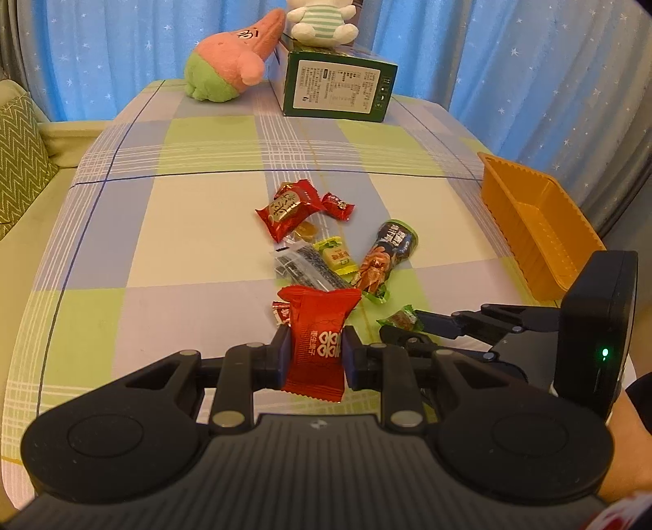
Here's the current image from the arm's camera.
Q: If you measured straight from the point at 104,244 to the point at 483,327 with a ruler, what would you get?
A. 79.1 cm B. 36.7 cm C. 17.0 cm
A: B. 36.7 cm
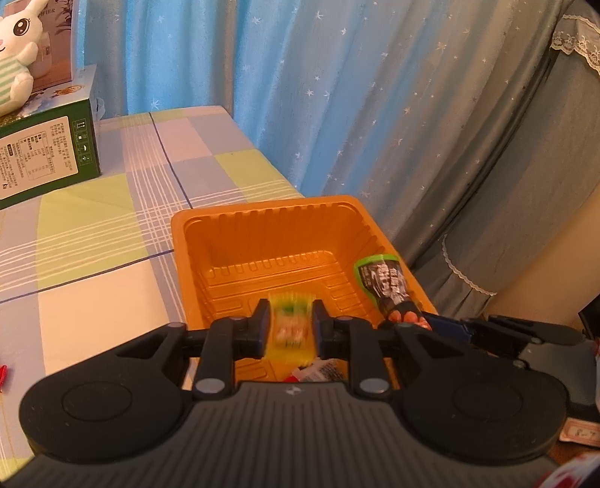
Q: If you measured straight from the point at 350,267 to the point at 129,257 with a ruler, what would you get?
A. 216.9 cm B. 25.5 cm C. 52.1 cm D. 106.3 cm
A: B. 25.5 cm
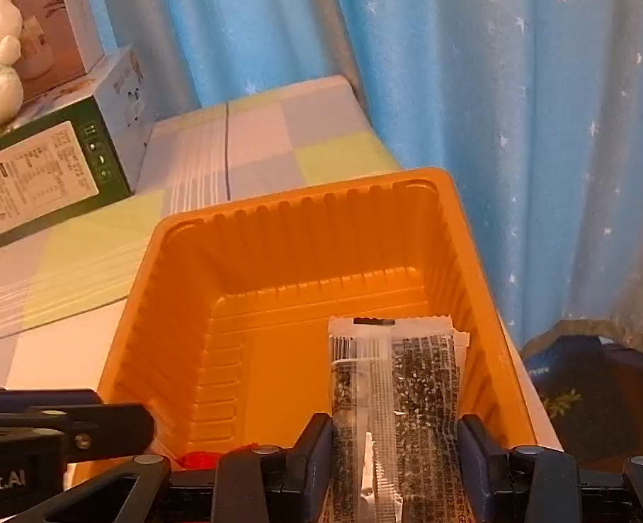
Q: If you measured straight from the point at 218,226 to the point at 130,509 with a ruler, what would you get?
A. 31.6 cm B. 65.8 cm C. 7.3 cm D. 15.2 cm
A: A. 31.6 cm
